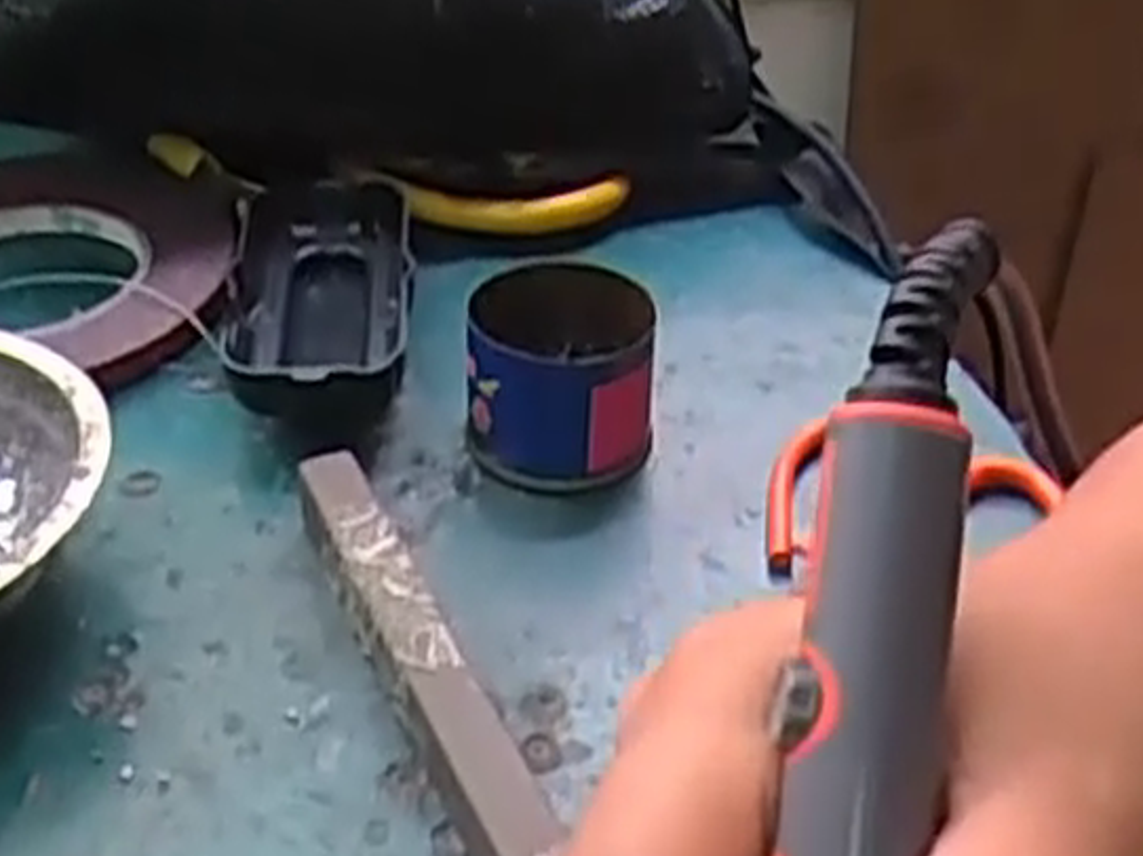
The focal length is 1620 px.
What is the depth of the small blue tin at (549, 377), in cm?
45.4
